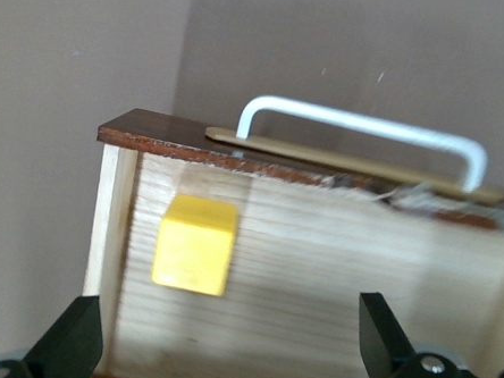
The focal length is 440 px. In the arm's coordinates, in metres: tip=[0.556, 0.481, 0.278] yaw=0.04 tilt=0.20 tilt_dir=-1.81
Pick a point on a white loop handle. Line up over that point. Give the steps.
White loop handle: at (423, 137)
Spot straight below the gripper: (261, 118)
Offset right in the image: about 0.132 m
Offset up in the image: about 0.005 m (measured in the arm's xy plane; from this camera angle, the point appears below the landing spot)
Image right, in the arm's axes = (cos(yaw), sin(yaw)) = (cos(0.04), sin(0.04)) = (0.999, 0.040)
Image up, in the arm's axes = (-sin(yaw), cos(yaw)) = (-0.040, 0.999)
Move = offset right * image right + offset up * image up = 0.132 * (0.999, 0.040) + 0.005 * (-0.040, 0.999) = (0.132, 0.010) m
New position = tip + move = (0.556, 0.481) + (0.132, 0.010) = (0.688, 0.491) m
Distance to move = sqrt(0.132^2 + 0.010^2) = 0.132 m
Lined up already (within 0.02 m)? 0.132 >= 0.02, so no
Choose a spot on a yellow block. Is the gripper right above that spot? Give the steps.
Yellow block: at (196, 232)
Spot straight below the gripper: (261, 118)
Offset right in the image: about -0.034 m
Offset up in the image: about -0.034 m
Image right, in the arm's axes = (cos(yaw), sin(yaw)) = (cos(0.04), sin(0.04)) = (0.999, 0.040)
Image up, in the arm's axes = (-sin(yaw), cos(yaw)) = (-0.040, 0.999)
Move = offset right * image right + offset up * image up = -0.034 * (0.999, 0.040) + (-0.034) * (-0.040, 0.999) = (-0.033, -0.035) m
New position = tip + move = (0.556, 0.481) + (-0.033, -0.035) = (0.523, 0.446) m
Distance to move = sqrt((-0.033)^2 + (-0.035)^2) = 0.048 m
Lined up (within 0.02 m)? 0.048 >= 0.02, so no
